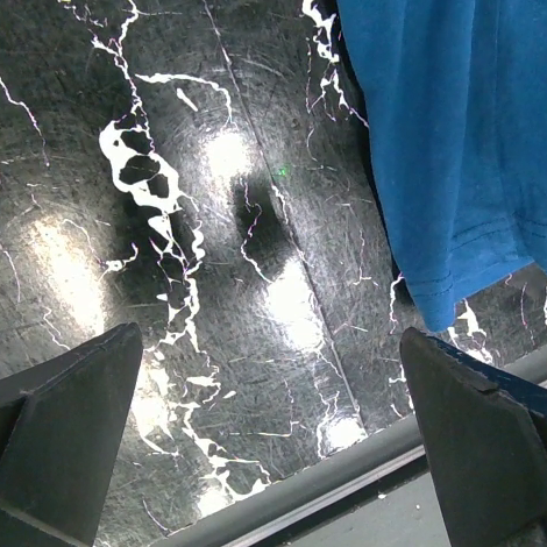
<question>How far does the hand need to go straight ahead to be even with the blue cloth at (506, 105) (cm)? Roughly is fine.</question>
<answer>11 centimeters</answer>
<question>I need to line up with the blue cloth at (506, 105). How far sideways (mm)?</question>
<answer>103 millimeters to the right</answer>
